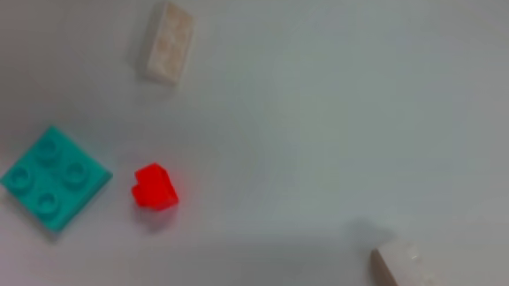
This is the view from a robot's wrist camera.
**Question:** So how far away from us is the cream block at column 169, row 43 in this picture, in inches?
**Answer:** 8.9 inches

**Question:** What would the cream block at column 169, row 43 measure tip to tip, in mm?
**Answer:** 32 millimetres

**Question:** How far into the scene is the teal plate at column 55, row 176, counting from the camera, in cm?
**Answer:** 21.8 centimetres

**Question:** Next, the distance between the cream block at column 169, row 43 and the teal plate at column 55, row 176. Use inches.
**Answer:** 2.8 inches

